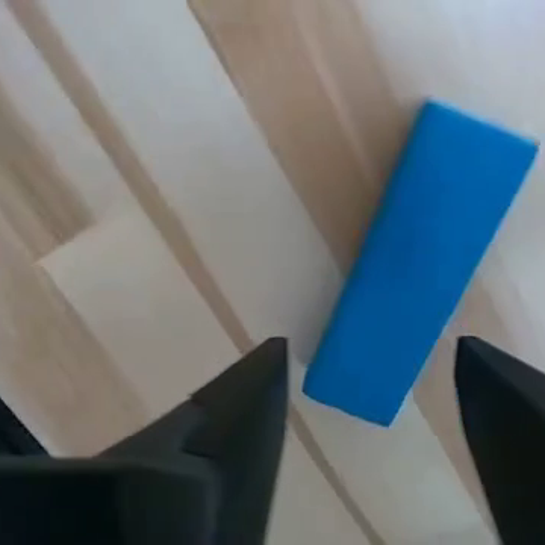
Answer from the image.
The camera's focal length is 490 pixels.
The side of the gripper that the blue block located at 421,261 is on is the right.
To be level with the blue block located at 421,261, the gripper must still advance 0.024 m.
